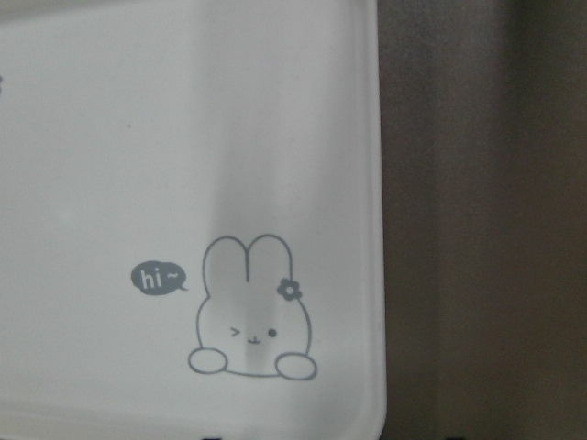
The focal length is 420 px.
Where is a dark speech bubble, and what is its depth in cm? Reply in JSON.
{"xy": [153, 277], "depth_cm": 19.9}
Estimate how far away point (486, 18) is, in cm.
16.0
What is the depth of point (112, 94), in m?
0.20
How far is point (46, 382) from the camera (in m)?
0.22
